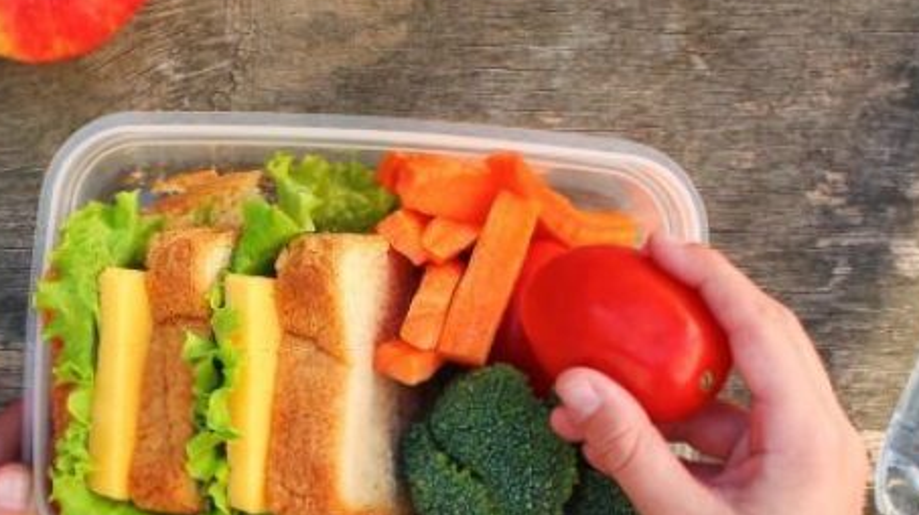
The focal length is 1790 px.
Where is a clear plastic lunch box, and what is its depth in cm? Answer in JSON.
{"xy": [364, 140], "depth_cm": 53.4}
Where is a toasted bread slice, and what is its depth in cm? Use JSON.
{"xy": [337, 386], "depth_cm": 49.1}
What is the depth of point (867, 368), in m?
0.58
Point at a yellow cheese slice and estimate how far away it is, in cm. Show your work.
Pixel: (252, 390)
Endpoints: (248, 509), (256, 276)
Apparent span = √((256 − 248)² + (509 − 276)²) = 233 px
Actual span ≈ 6.4 cm
Distance from the camera = focal length × actual span / apparent span = 1790 × 6.4 / 233 = 49.2 cm
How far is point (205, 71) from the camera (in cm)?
58.0
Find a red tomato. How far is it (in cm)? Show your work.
Pixel: (627, 331)
Endpoints: (532, 282), (725, 378)
Apparent span = √((725 − 532)² + (378 − 282)²) = 216 px
Actual span ≈ 5.6 cm
Distance from the camera = focal length × actual span / apparent span = 1790 × 5.6 / 216 = 46.4 cm
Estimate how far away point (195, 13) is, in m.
0.58
